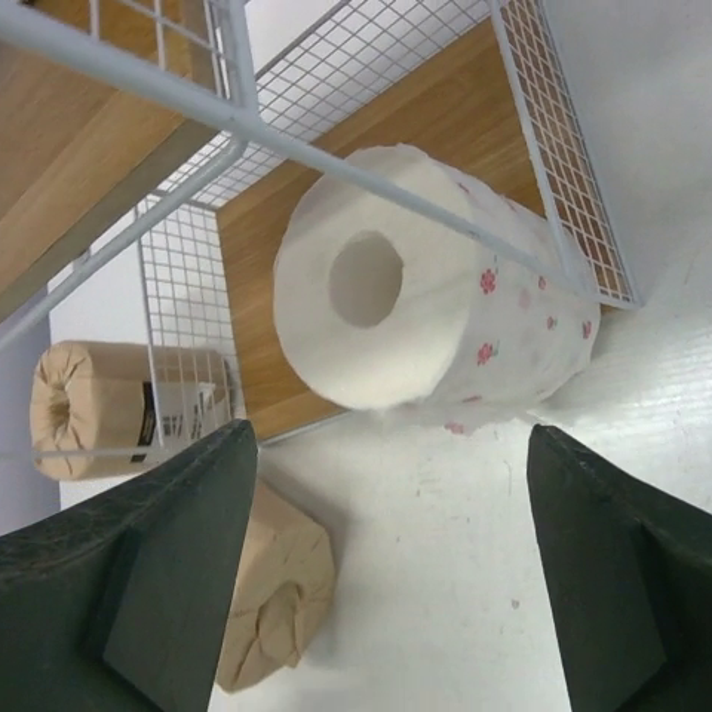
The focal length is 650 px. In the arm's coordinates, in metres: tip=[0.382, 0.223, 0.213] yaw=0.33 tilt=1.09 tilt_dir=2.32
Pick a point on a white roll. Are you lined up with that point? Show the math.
White roll: at (419, 322)
Spot straight below the gripper: (660, 416)
Gap right in the picture ≈ -0.051 m
Gap up in the picture ≈ 0.036 m
Picture right, in the arm's axes = (cos(yaw), sin(yaw)) = (cos(0.33), sin(0.33)) = (0.946, 0.324)
Picture up, in the arm's axes = (-sin(yaw), cos(yaw)) = (-0.324, 0.946)
Move = gap right × picture right + gap up × picture up = -0.051 × (0.946, 0.324) + 0.036 × (-0.324, 0.946) = (-0.060, 0.018) m
New position = tip + move = (0.382, 0.223) + (-0.060, 0.018) = (0.322, 0.241) m
Distance to move = √((-0.060)² + 0.018²) = 0.063 m
Lined up (within 0.02 m)? 0.063 ≥ 0.02, so no
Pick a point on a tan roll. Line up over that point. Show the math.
Tan roll: at (284, 589)
Spot straight below the gripper: (660, 416)
Gap right in the picture ≈ -0.218 m
Gap up in the picture ≈ -0.110 m
Picture right, in the arm's axes = (cos(yaw), sin(yaw)) = (cos(0.33), sin(0.33)) = (0.946, 0.324)
Picture up, in the arm's axes = (-sin(yaw), cos(yaw)) = (-0.324, 0.946)
Move = gap right × picture right + gap up × picture up = -0.218 × (0.946, 0.324) + (-0.110) × (-0.324, 0.946) = (-0.171, -0.175) m
New position = tip + move = (0.382, 0.223) + (-0.171, -0.175) = (0.211, 0.048) m
Distance to move = √((-0.171)² + (-0.175)²) = 0.245 m
Lined up to begin with (within 0.02 m)? 0.245 ≥ 0.02, so no
